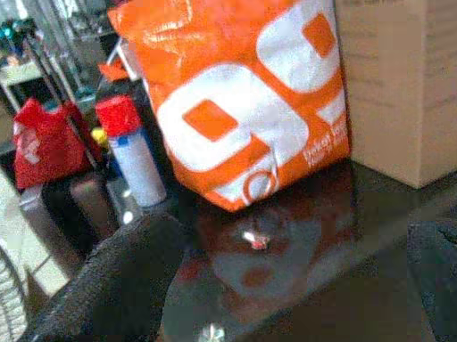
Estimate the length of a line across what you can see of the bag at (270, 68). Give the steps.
Actual size ~ 27.9 cm
Edges: (157, 116), (337, 41)
Apparent size = sqrt((337 - 157)**2 + (116 - 41)**2) = 195 px
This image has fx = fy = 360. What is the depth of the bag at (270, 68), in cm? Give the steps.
Depth = focal length * actual size / apparent size = 360 * 27.9 / 195 = 51.5 cm
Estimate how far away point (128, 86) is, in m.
0.60
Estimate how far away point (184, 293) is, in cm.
47.4
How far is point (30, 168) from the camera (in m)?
1.11
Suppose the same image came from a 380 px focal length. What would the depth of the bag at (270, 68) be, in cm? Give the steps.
Depth = focal length * actual size / apparent size = 380 * 27.9 / 195 = 54.4 cm
